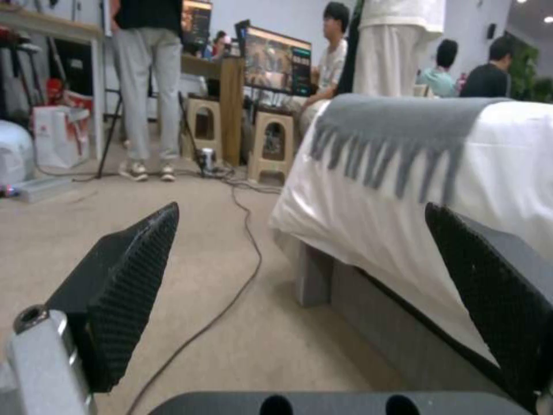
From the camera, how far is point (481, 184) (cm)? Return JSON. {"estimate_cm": 46.0}
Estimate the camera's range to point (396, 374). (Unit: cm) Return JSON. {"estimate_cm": 79.0}
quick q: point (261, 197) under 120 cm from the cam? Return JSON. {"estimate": false}
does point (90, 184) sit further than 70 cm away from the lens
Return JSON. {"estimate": true}
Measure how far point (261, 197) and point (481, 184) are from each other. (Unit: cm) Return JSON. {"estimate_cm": 158.7}
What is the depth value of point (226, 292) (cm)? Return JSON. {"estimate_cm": 99.3}
